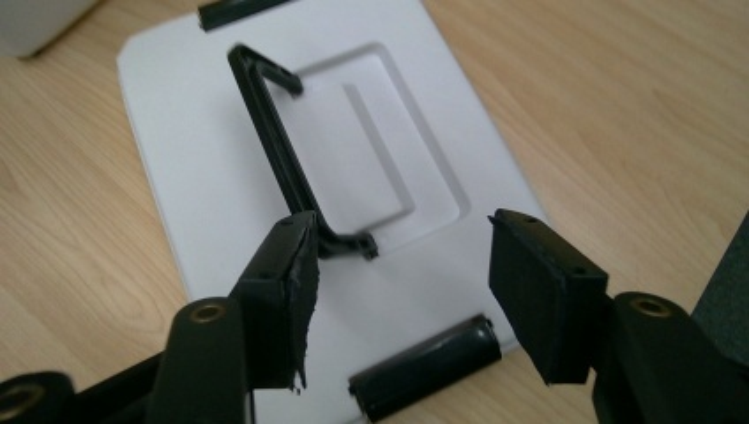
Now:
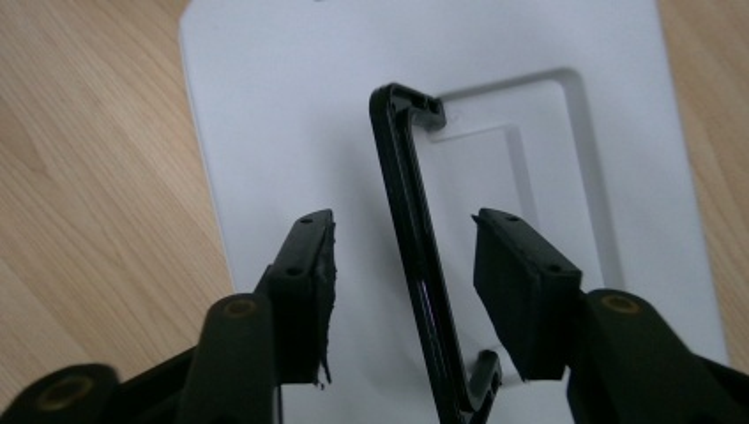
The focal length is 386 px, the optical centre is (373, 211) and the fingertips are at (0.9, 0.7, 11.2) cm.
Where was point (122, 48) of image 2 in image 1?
[79, 97]
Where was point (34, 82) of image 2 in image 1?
[12, 128]
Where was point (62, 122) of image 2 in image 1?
[32, 151]
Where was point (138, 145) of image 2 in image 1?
[92, 157]
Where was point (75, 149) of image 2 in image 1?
[41, 168]
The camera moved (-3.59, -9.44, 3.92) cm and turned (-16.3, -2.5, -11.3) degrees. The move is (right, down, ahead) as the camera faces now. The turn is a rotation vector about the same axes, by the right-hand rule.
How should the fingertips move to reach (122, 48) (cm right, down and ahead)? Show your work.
Same point in image 1: (79, 97)
Lens distortion: small
Corrected for the turn = (79, 97) rotated by (16.3, 2.5, 11.3) degrees = (103, -96)
Parallax in y = -96 − 48 = -144 px
Pixels from centre = -96 − 211 = -307 px
Depth = (focal length × move down − pixels from centre × move ahead) / parallax = (386 × (-9.44) − (-307) × 3.92) / (-144) = (-3643.84 − (-1203.44)) / (-144) = -2440.4 / (-144) = 16.9 cm
Right of the camera = (x − centre x) × depth / focal length = (122 − 373) × 16.9 / 386 = -11.0 cm
Down from the camera = (y − centre y) × depth / focal length = (48 − 211) × 16.9 / 386 = -7.1 cm
Offset = (right, down, depth) − fingertips = (-11.0, -7.1, 16.9) − (0.9, 0.7, 11.2) = (-11.9, -7.8, 5.7) cm
Is that point where the fingertips would close? no
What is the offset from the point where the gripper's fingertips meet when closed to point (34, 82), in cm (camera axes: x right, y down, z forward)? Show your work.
Same point in image 1: (12, 128)
Lens distortion: small
Corrected for the turn = (12, 128) rotated by (16.3, 2.5, 11.3) degrees = (32, -70)
Parallax in y = -70 − 82 = -152 px
Pixels from centre = -70 − 211 = -281 px
Depth = (focal length × move down − pixels from centre × move ahead) / parallax = (386 × (-9.44) − (-281) × 3.92) / (-152) = (-3643.84 − (-1101.52)) / (-152) = -2542.32 / (-152) = 16.7 cm
Right of the camera ≈ -14.9 cm
Down from the camera ≈ -5.7 cm
Offset = (right, down, depth) − fingertips = (-14.9, -5.7, 16.7) − (0.9, 0.7, 11.2) = (-15.8, -6.4, 5.5) cm
Is that point where the fingertips would close? no
